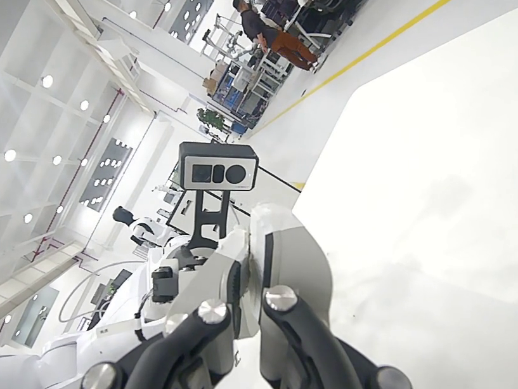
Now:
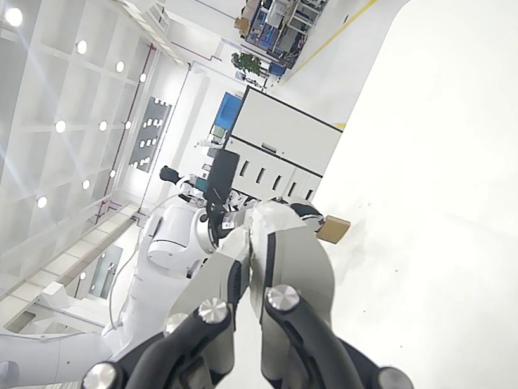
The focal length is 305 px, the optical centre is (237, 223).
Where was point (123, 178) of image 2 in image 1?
[71, 215]
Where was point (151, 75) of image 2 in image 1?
[116, 117]
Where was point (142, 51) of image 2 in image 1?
[109, 94]
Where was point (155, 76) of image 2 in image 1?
[119, 119]
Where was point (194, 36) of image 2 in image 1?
[163, 88]
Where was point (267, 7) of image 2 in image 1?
[234, 73]
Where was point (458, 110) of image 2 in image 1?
[402, 178]
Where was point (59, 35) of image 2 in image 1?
[25, 67]
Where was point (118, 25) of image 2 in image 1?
[88, 67]
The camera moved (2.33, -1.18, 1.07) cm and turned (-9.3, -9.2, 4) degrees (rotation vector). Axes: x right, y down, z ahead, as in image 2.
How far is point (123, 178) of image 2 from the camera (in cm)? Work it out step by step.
Match in image 1: (71, 215)
Lens distortion: too large to triangulate
Depth by eye ≈ 676.7 cm
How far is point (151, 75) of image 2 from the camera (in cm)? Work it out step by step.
Match in image 1: (116, 117)
Lens distortion: small
With the camera's turn undone = (116, 117) rotated by (9.3, 9.2, -4) degrees = (155, 73)
Shift in x = 155 − 151 = 4 px, too small to triangulate
Depth by eye ≈ 632.0 cm
